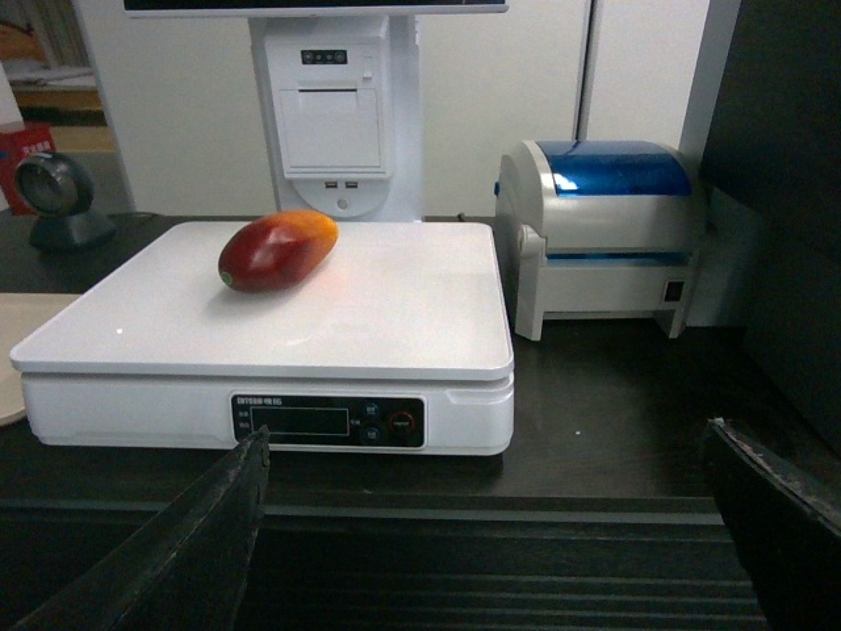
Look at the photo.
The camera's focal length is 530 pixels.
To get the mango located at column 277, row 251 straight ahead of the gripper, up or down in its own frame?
down
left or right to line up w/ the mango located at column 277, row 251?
left
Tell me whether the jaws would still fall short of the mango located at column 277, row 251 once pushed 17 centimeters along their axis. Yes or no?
yes
